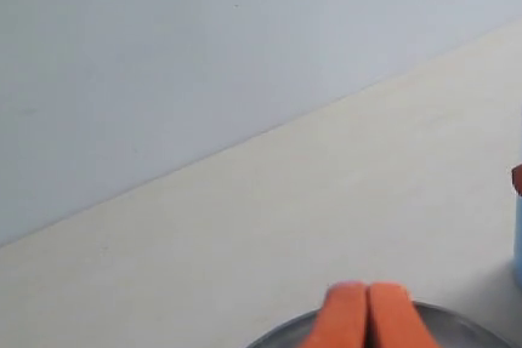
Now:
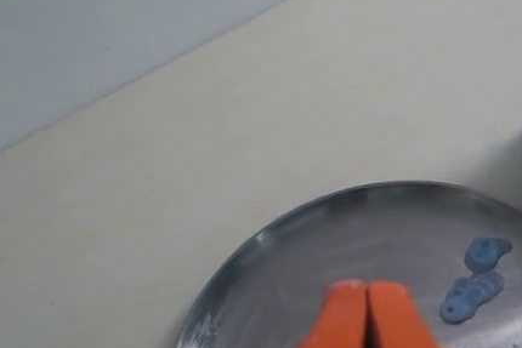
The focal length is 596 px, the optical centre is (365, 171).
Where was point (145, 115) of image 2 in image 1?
[162, 214]
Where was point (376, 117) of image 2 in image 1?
[376, 235]
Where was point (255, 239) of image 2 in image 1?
[259, 343]
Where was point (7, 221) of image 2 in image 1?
[23, 305]
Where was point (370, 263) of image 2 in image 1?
out of view
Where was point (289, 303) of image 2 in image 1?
out of view
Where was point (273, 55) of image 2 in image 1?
[286, 169]
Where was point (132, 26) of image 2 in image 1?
[163, 133]
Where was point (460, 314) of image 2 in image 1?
out of view
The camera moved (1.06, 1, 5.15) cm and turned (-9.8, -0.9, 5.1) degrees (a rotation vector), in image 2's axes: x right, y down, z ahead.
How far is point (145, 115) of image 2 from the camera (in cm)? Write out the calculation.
Match in image 1: (162, 214)
Lens distortion: small
Corrected for the turn = (162, 214) rotated by (9.8, 0.9, -5.1) degrees = (173, 129)
Disparity in x = 173 - 145 = 28 px
Pixels from centre = 173 - 365 = -192 px
Depth = (focal length * move right - pixels from centre * move ahead) / disparity = (596 * 1.06 - (-192) * 5.15) / 28 = (631.76 - (-988.8)) / 28 = 1620.56 / 28 = 57.9 cm
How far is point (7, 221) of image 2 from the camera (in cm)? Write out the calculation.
Match in image 1: (23, 305)
Lens distortion: too large to triangulate
Estimated depth ~ 50.5 cm
